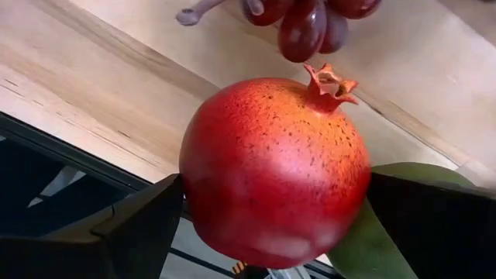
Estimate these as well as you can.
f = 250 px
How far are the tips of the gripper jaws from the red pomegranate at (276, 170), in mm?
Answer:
About 32 millimeters.
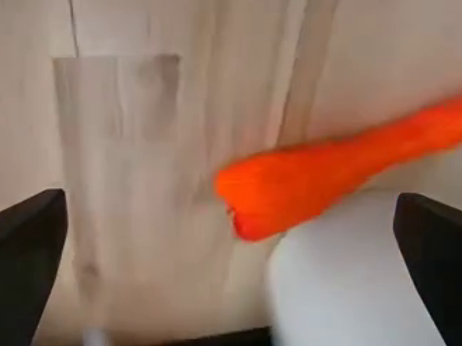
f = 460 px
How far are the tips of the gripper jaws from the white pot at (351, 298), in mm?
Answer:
About 106 millimeters.
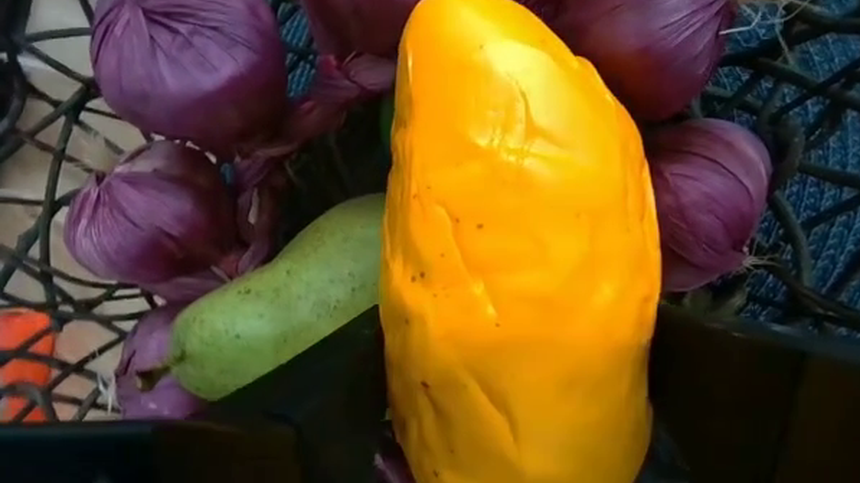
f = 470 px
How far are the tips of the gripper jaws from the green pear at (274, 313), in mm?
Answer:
About 59 millimeters.
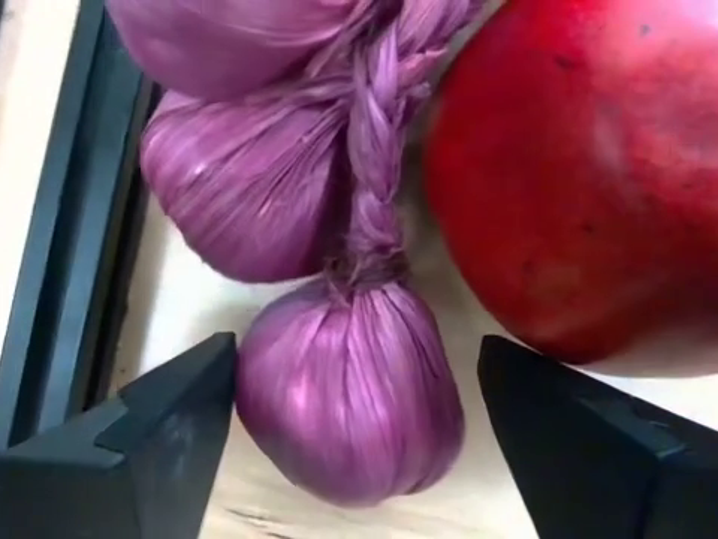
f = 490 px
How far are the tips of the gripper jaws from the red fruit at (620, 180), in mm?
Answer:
About 63 millimeters.
